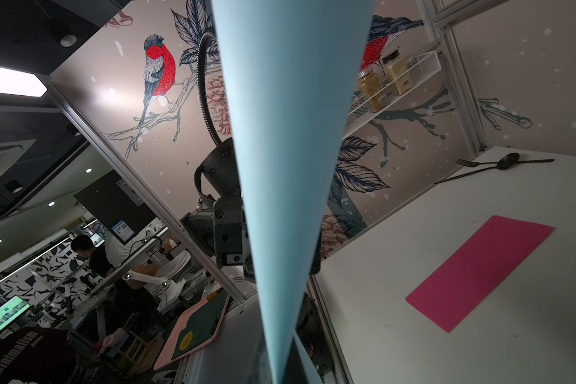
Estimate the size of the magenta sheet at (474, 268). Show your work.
Physical size: about 29.6 cm
Opposite edges: (426, 316), (523, 221)
Size in pixels = sqrt((523 - 426)^2 + (316 - 221)^2) = 136 px
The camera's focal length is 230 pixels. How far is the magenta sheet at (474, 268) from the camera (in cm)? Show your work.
Distance = focal length * physical size / size in pixels = 230 * 29.6 / 136 = 50.1 cm
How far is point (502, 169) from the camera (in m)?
0.65
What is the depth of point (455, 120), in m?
0.78
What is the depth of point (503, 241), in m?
0.49
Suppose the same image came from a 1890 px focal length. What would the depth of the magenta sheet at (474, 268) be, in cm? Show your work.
Distance = focal length * physical size / size in pixels = 1890 * 29.6 / 136 = 411.4 cm
